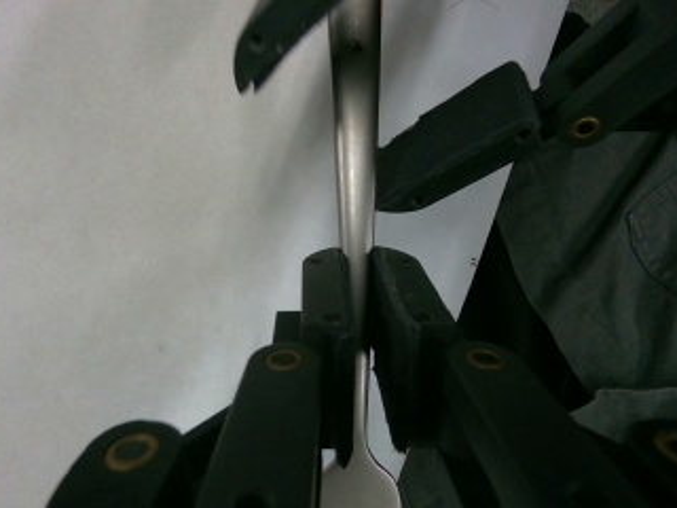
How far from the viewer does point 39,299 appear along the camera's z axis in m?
0.124

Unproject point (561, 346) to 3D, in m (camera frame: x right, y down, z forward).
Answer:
(0.108, 0.045, 0.226)

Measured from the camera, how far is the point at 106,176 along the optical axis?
129 mm

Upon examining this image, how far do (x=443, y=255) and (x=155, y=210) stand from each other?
0.094 metres

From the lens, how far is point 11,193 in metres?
0.122

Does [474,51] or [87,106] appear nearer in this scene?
[87,106]

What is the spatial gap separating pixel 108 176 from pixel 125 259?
0.024 meters

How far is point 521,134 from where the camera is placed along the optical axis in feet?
0.322

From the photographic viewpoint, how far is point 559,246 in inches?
9.13

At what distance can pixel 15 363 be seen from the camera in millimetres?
123

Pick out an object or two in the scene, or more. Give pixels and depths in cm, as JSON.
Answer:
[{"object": "fork", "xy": [354, 159], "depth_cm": 9.1}]

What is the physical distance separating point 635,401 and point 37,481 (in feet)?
0.786

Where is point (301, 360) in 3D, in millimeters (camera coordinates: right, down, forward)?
(-5, 15, 66)

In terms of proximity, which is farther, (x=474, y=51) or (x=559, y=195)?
(x=559, y=195)

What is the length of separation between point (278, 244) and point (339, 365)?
76mm

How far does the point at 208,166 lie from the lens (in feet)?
0.451

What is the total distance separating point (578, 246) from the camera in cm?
23.4

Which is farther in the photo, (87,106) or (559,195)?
(559,195)
